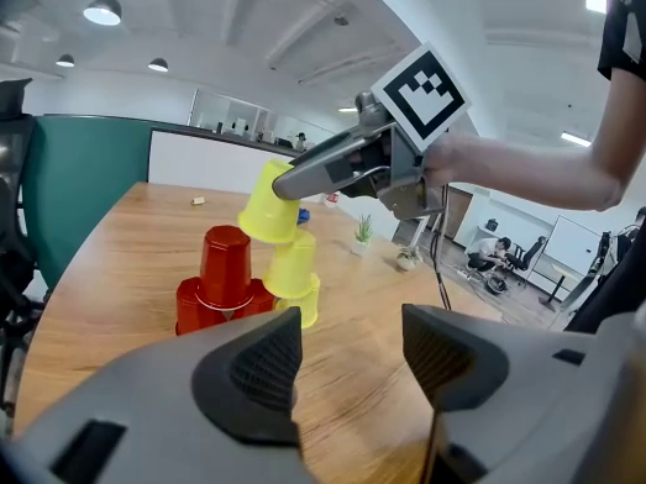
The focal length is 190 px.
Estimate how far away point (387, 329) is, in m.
0.323
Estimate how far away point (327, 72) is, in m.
3.978
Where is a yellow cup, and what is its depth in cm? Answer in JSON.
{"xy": [267, 219], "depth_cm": 17.5}
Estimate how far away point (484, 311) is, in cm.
47.7
